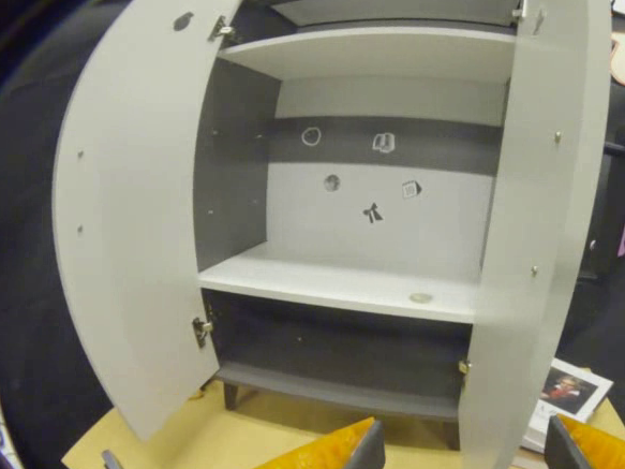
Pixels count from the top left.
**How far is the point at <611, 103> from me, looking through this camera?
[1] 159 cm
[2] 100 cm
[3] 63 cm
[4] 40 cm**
[3] 63 cm

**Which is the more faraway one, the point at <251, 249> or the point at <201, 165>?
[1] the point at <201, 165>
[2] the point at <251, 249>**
[2] the point at <251, 249>

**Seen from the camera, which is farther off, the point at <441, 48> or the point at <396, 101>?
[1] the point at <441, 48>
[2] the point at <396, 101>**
[2] the point at <396, 101>

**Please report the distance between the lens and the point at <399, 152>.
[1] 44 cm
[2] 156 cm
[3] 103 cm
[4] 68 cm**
[4] 68 cm

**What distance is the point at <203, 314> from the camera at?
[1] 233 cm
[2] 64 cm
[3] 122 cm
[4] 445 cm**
[2] 64 cm

